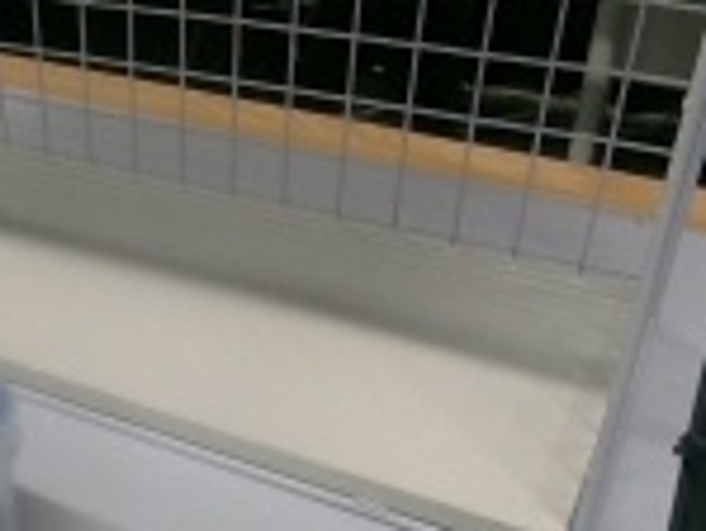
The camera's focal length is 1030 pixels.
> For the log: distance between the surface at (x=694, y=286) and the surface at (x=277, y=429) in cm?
21
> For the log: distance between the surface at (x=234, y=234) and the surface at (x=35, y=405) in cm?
13
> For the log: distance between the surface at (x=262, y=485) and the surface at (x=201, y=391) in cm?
4
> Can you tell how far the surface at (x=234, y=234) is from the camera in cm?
44
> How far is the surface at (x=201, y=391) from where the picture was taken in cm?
34
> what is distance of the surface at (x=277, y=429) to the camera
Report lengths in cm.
33
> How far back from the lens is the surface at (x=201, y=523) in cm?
31
